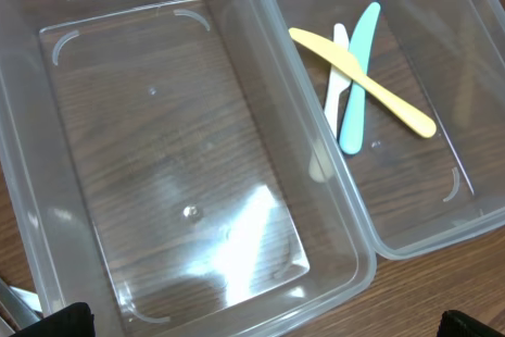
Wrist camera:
Once the photo is flipped left to right, which side of the frame holds the white knife @ 332,92, left or right? Left
Would shifting the gripper slightly leftward, as seen by the camera, bring it nearer to the yellow knife @ 364,80? No
Rotate the picture 90 degrees clockwise: which edge, top or bottom, is the mint knife @ 352,124 now closer to? Bottom
Measuring the gap starting at the white knife @ 332,92 and ending at the gripper, which direction would the ruler point, from the camera's view, right or left? Left
